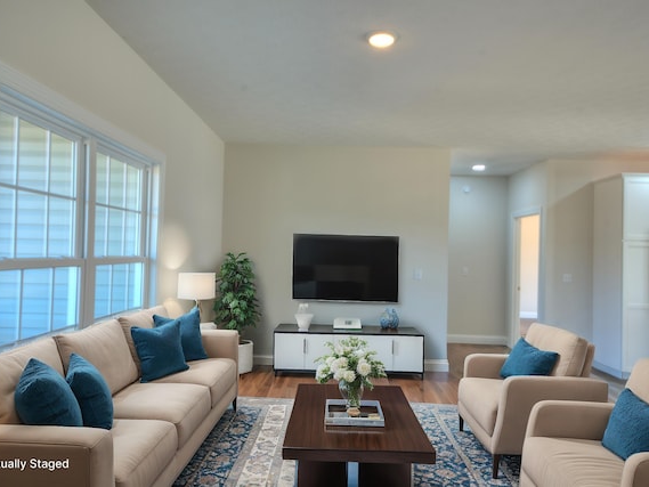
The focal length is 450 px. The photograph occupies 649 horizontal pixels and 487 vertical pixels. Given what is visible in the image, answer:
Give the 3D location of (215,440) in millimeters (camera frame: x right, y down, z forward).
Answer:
(-763, 1375, 3167)

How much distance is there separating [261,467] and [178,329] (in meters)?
1.10

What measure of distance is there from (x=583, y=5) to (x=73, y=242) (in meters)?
3.09

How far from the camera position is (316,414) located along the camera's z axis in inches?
101

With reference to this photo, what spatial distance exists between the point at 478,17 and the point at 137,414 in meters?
2.75

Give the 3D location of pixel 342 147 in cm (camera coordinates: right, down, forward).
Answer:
(22, -115, 544)

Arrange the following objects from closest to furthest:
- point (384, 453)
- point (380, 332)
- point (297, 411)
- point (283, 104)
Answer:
point (384, 453), point (297, 411), point (283, 104), point (380, 332)

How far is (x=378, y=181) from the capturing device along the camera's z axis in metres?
5.43

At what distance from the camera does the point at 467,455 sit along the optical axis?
9.91 feet

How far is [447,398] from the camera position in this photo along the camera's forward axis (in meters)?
4.32

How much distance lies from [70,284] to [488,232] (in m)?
5.88

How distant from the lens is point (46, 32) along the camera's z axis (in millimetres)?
2232

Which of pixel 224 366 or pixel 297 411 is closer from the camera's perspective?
pixel 297 411

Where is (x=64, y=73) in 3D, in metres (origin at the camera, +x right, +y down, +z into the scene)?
(-1.37, -0.89, 2.39)

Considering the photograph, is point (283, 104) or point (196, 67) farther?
point (283, 104)

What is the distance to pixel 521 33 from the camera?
2575 millimetres

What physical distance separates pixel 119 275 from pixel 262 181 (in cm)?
248

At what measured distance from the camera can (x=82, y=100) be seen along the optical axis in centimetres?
257

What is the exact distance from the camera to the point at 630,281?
5.08 metres

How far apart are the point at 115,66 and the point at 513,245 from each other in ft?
18.6

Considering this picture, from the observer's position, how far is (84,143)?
279cm

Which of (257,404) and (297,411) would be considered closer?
(297,411)

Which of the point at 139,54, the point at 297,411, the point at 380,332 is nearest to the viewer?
the point at 297,411
